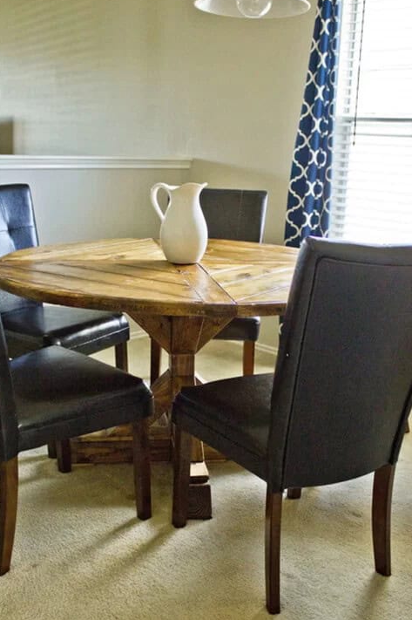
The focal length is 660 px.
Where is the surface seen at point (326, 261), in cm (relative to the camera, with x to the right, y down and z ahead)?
(24, -10, 130)

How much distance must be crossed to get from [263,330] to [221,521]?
190cm

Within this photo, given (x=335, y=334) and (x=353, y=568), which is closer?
(x=335, y=334)

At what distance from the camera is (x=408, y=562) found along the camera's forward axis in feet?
5.99

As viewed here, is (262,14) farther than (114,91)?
No

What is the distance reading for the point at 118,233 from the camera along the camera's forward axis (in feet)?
12.6

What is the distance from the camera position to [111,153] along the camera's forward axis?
455 cm

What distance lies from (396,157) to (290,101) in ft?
2.22

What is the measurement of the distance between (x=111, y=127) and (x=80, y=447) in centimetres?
279

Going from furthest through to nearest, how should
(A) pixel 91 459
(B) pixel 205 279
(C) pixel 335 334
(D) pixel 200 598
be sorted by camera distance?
(A) pixel 91 459 > (B) pixel 205 279 > (D) pixel 200 598 > (C) pixel 335 334

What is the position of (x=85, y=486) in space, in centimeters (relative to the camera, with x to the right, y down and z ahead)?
(-40, 59, 218)

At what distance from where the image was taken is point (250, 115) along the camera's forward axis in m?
3.66

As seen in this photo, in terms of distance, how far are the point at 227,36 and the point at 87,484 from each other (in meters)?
2.64

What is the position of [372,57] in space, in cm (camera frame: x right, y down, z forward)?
(79, -120, 318)

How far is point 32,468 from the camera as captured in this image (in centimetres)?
229

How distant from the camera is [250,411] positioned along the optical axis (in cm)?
167

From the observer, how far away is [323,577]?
5.72 ft

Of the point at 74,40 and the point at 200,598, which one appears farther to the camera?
the point at 74,40

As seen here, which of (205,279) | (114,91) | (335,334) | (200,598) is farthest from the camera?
(114,91)

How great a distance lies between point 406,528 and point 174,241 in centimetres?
115

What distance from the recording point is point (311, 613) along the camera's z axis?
1.60 metres

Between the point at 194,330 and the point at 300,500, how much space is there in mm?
674

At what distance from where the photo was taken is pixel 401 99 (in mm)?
3095
